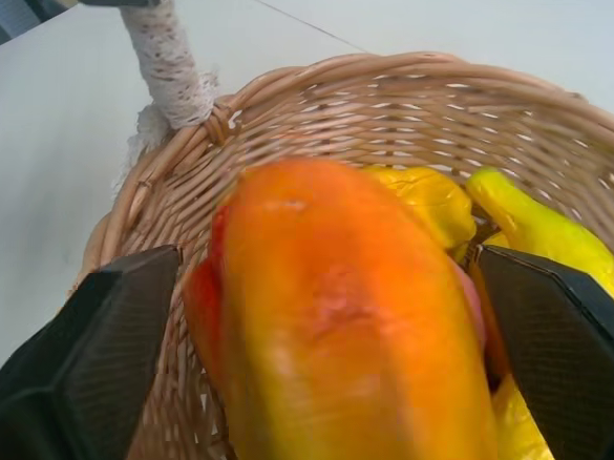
How far is the point at [587, 311] from the yellow banana at pixel [537, 238]? Tell me briefly. Roughly 9.5 cm.
Distance from the point at [445, 430] to the point at [26, 279]? Tell me briefly. It comes to 25.2 cm.
Does the yellow banana at pixel [537, 238] fall at a range of less than 6.2 cm from the camera? Reply YES or NO. NO
How far does the camera sit from the point at [26, 279]? Tell me briefly. Close to 24.1 cm.
Can you tell how far the point at [168, 40] is from the camera? Tell me briefly. I'd say 11.5 cm.
